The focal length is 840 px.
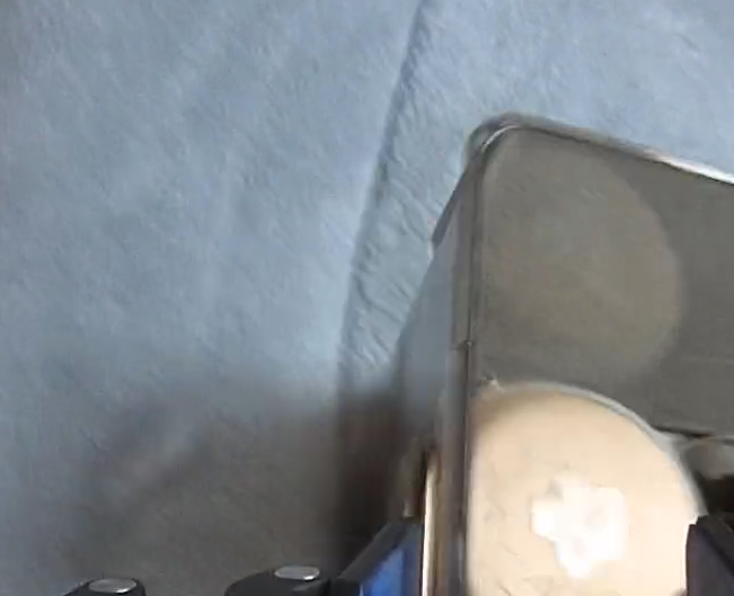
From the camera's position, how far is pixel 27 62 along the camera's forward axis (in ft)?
1.008

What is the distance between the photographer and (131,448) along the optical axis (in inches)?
10.14

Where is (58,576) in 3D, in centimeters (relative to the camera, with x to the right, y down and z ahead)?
(-9.8, 8.2, 23.7)

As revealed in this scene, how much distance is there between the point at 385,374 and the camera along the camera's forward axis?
0.287 meters

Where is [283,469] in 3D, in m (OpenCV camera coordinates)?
(-0.028, 0.054, 0.265)

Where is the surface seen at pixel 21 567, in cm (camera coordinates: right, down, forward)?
(-11.0, 7.9, 23.6)

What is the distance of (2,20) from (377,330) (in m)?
0.202

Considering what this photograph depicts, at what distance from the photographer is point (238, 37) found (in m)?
0.333

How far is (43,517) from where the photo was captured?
9.57 inches

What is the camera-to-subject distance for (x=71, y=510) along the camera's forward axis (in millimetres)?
246

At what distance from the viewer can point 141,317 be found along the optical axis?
0.276 meters

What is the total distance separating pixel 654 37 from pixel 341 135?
0.590ft

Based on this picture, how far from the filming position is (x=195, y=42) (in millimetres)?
328

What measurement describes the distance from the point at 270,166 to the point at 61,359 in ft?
0.343

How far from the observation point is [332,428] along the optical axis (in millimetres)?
275

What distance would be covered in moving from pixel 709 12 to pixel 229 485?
346 millimetres
